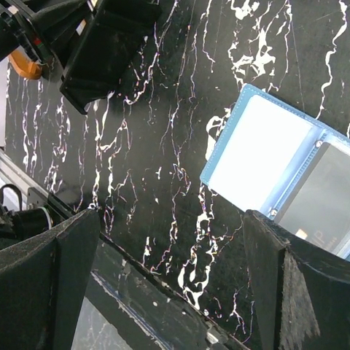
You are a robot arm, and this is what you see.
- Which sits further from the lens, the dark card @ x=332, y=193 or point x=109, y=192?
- Point x=109, y=192
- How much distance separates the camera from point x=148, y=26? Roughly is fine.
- 37 cm
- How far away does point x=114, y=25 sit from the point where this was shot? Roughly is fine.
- 34 cm
